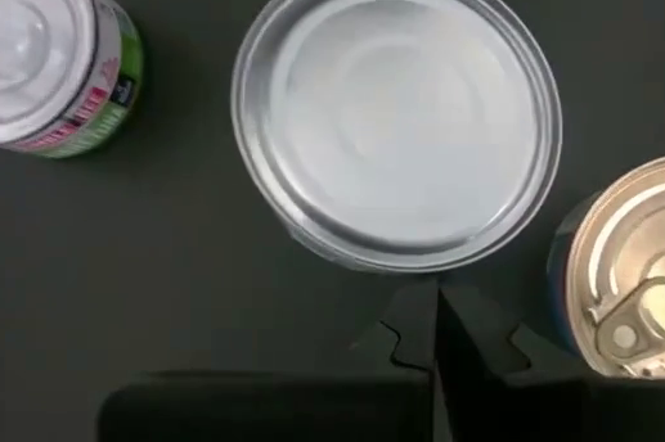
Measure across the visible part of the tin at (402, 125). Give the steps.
Actual size ~ 8.5 cm
Edge pixels: (234, 125), (560, 125)
Apparent size = 560 - 234 = 326 px
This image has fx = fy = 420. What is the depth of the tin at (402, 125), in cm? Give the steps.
Distance = focal length * actual size / apparent size = 420 * 8.5 / 326 = 11.0 cm
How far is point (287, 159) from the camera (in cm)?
10.6
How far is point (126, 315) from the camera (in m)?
0.189
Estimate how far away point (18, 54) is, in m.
0.169
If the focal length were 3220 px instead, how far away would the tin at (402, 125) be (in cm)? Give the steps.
Distance = focal length * actual size / apparent size = 3220 * 8.5 / 326 = 84.0 cm
